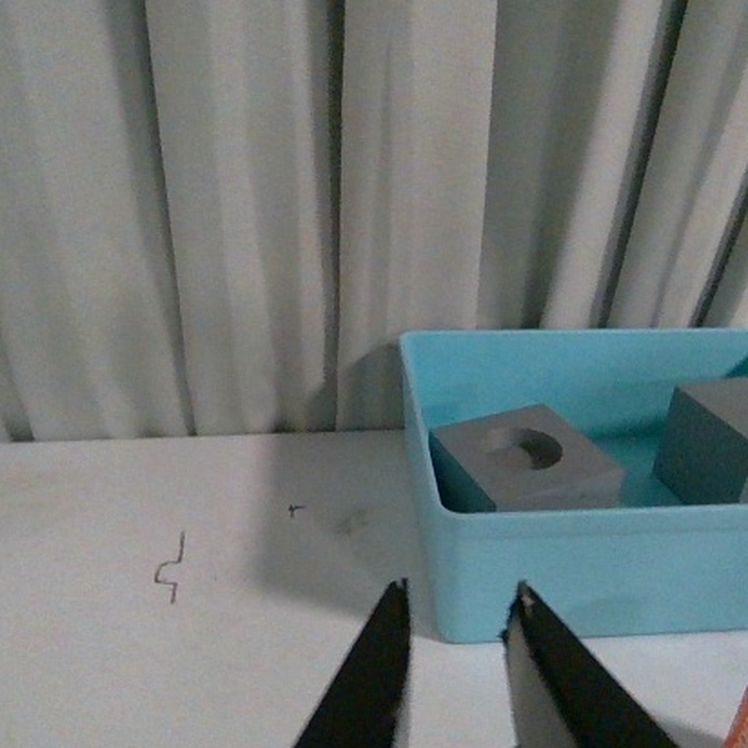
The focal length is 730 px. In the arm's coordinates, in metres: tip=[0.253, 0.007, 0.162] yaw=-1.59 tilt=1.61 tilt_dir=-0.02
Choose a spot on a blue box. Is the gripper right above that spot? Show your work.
Blue box: pixel (656, 565)
Going straight down, the gripper lands: below the picture
Gap right in the picture ≈ 0.152 m
Gap up in the picture ≈ 0.241 m
Picture right, in the arm's axes = (cos(yaw), sin(yaw)) = (cos(-1.59), sin(-1.59)) = (-0.019, -1.000)
Picture up, in the arm's axes = (-sin(yaw), cos(yaw)) = (1.000, -0.019)
Move = gap right * picture right + gap up * picture up = 0.152 * (-0.019, -1.000) + 0.241 * (1.000, -0.019) = (0.238, -0.157) m
Goal = tip + move = (0.253, 0.007) + (0.238, -0.157) = (0.491, -0.150) m
Distance to move = sqrt(0.238^2 + (-0.157)^2) = 0.285 m
Lined up (within 0.02 m)? 0.285 >= 0.02, so no
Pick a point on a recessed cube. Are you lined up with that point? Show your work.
Recessed cube: pixel (745, 438)
Going straight down, the gripper lands: below the picture
Gap right in the picture ≈ 0.242 m
Gap up in the picture ≈ 0.344 m
Picture right, in the arm's axes = (cos(yaw), sin(yaw)) = (cos(-1.59), sin(-1.59)) = (-0.019, -1.000)
Picture up, in the arm's axes = (-sin(yaw), cos(yaw)) = (1.000, -0.019)
Move = gap right * picture right + gap up * picture up = 0.242 * (-0.019, -1.000) + 0.344 * (1.000, -0.019) = (0.339, -0.249) m
Goal = tip + move = (0.253, 0.007) + (0.339, -0.249) = (0.592, -0.242) m
Distance to move = sqrt(0.339^2 + (-0.249)^2) = 0.421 m
Lined up (within 0.02 m)? 0.421 >= 0.02, so no
